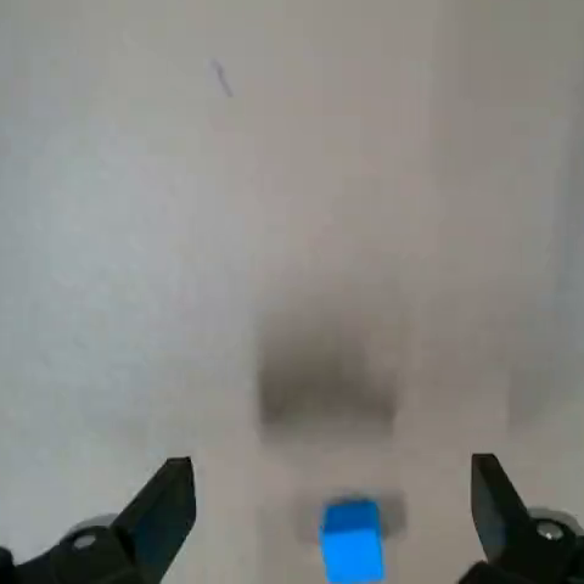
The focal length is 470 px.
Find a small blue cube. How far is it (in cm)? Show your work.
Position in the image: (352, 540)
Endpoints: (321, 544), (381, 539)
Span in pixels = √((381 - 321)² + (544 - 539)²) = 60 px
Physical span ≈ 2.2 cm
Depth = focal length · physical span / span in pixels = 470 · 2.2 / 60 = 17.2 cm
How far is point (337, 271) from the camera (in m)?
0.168
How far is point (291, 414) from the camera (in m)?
0.179
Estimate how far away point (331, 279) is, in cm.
16.8
